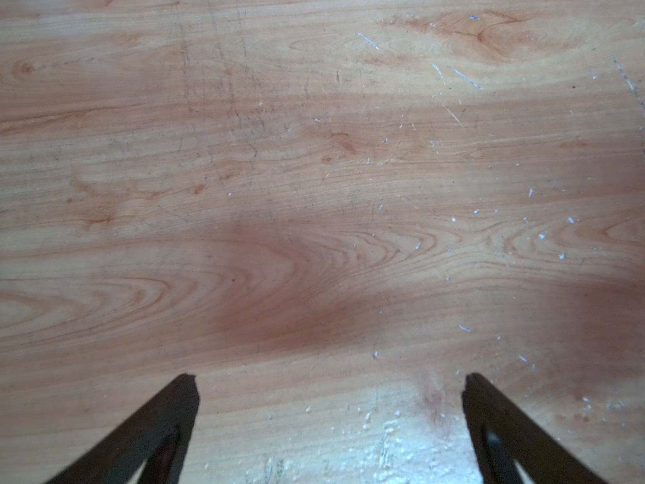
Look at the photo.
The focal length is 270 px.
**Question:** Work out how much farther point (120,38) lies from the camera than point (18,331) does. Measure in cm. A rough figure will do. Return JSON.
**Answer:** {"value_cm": 6}

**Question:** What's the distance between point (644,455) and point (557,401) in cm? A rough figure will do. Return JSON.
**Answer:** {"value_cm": 5}

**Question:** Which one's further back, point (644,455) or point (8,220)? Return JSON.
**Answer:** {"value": "point (8,220)"}

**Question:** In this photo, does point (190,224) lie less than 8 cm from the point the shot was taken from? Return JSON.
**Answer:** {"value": false}

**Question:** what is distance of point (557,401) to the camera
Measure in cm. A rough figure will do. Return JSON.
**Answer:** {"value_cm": 17}

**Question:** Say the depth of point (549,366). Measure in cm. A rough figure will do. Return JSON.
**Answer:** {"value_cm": 17}

